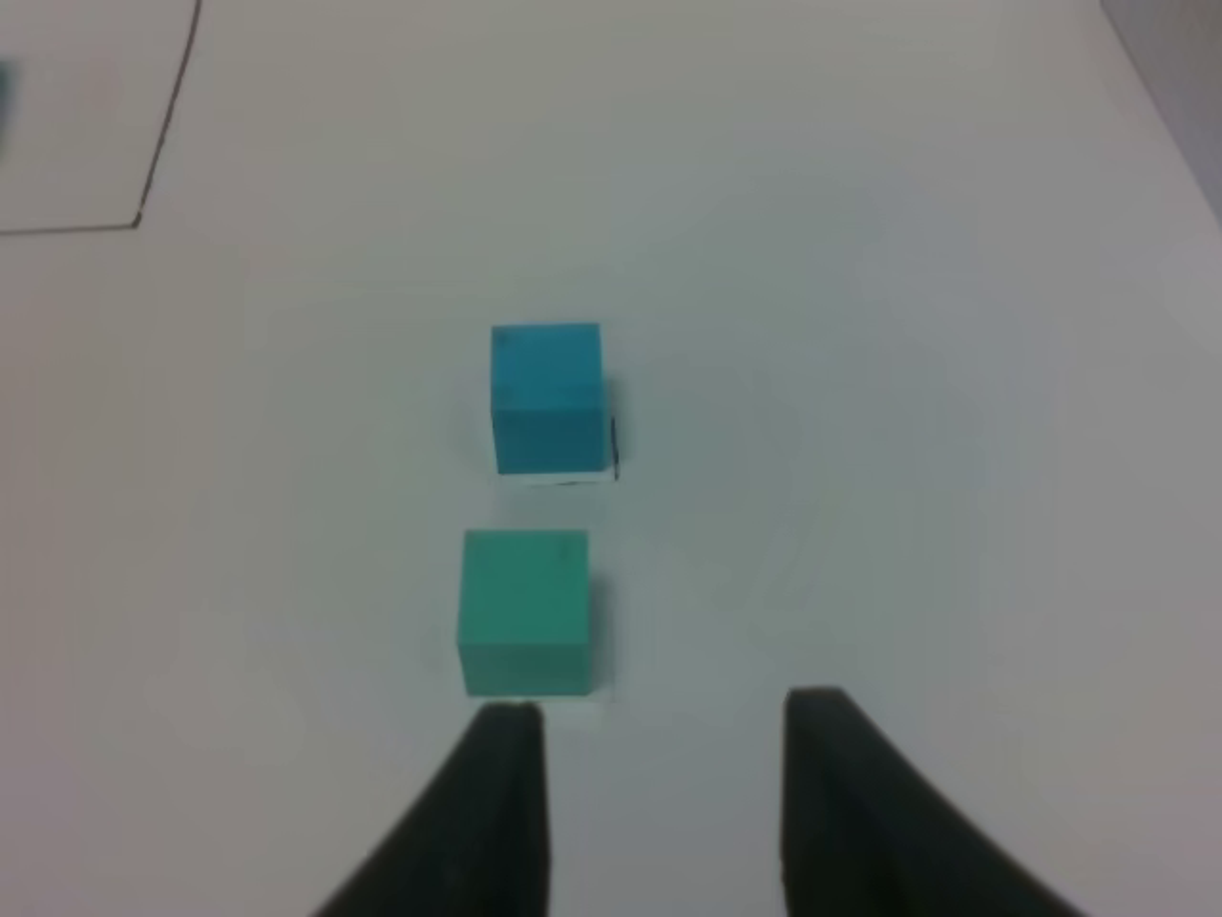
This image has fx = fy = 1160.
Suppose the image is a map with north at the top. Is the sky-blue cube located at (548, 396) north of the teal-green cube located at (526, 612)?
yes
A horizontal line sweeps up the photo from the bottom edge. Which of the sky-blue cube located at (548, 396) or the teal-green cube located at (526, 612) does it touch first?
the teal-green cube
